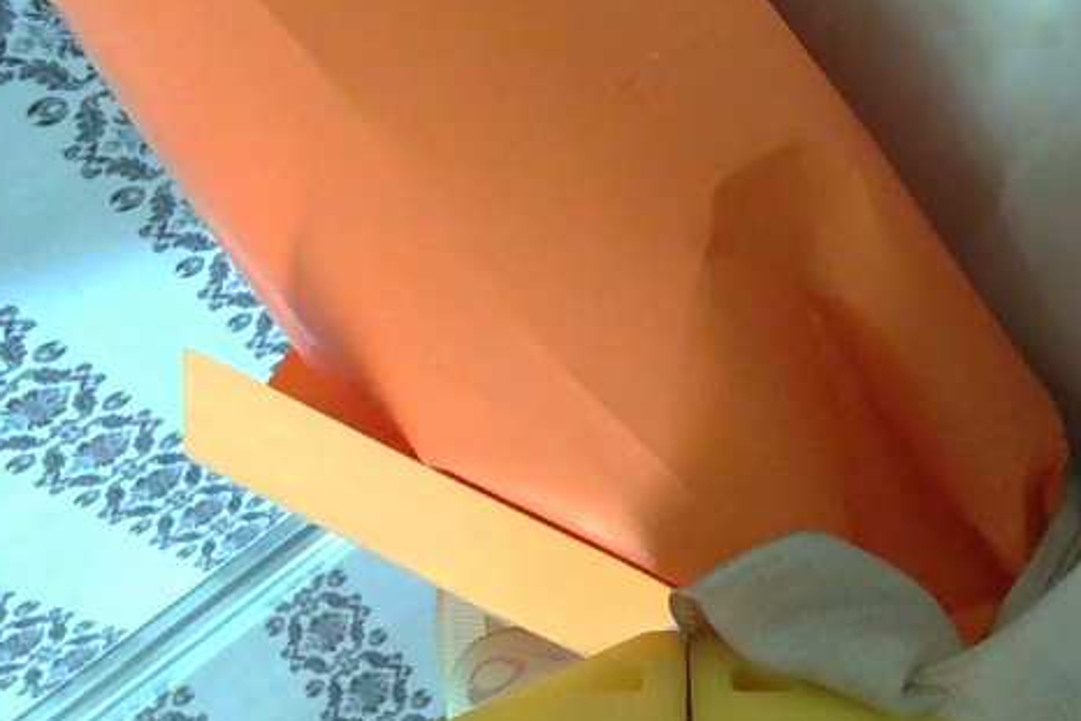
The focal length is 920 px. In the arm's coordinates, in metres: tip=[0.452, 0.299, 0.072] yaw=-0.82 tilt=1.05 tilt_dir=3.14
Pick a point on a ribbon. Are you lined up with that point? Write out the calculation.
Ribbon: at (829, 617)
Spot straight below the gripper: (1057, 344)
Error right in the image ≈ 0.005 m (measured parallel to the ground, though from here the point appears left of the landing spot)
Error up in the image ≈ 0.023 m (measured parallel to the ground, though from here the point appears below the landing spot)
Image right, in the arm's axes = (cos(yaw), sin(yaw)) = (cos(-0.82), sin(-0.82)) = (0.682, -0.731)
Image up, in the arm's axes = (-sin(yaw), cos(yaw)) = (0.731, 0.682)
Move = error right × image right + error up × image up = 0.005 × (0.682, -0.731) + 0.023 × (0.731, 0.682) = (0.020, 0.012) m
New position = tip + move = (0.452, 0.299) + (0.020, 0.012) = (0.472, 0.311) m
Distance to move = √(0.020² + 0.012²) = 0.023 m
Lined up (within 0.02 m)? 0.023 ≥ 0.02, so no
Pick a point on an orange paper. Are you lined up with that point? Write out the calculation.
Orange paper: at (513, 186)
Spot straight below the gripper: (1057, 344)
Error right in the image ≈ -0.039 m
Error up in the image ≈ 0.033 m
Image right, in the arm's axes = (cos(yaw), sin(yaw)) = (cos(-0.82), sin(-0.82)) = (0.682, -0.731)
Image up, in the arm's axes = (-sin(yaw), cos(yaw)) = (0.731, 0.682)
Move = error right × image right + error up × image up = -0.039 × (0.682, -0.731) + 0.033 × (0.731, 0.682) = (-0.002, 0.051) m
New position = tip + move = (0.452, 0.299) + (-0.002, 0.051) = (0.450, 0.350) m
Distance to move = √((-0.002)² + 0.051²) = 0.051 m
Lined up (within 0.02 m)? 0.051 ≥ 0.02, so no
